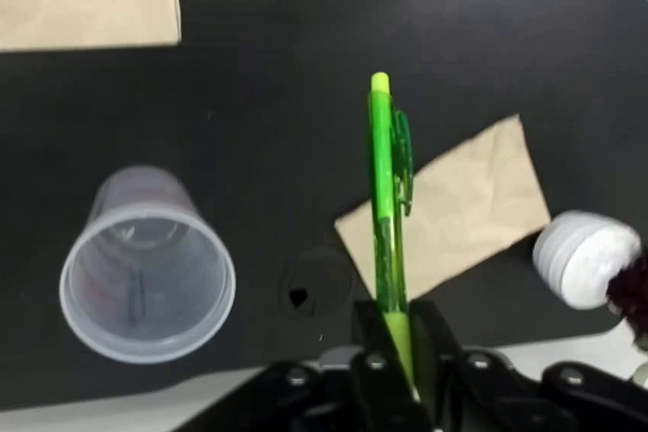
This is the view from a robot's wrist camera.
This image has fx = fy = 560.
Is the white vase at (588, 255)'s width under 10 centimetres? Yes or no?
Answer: Yes
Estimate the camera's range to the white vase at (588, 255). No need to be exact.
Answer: Around 48 centimetres
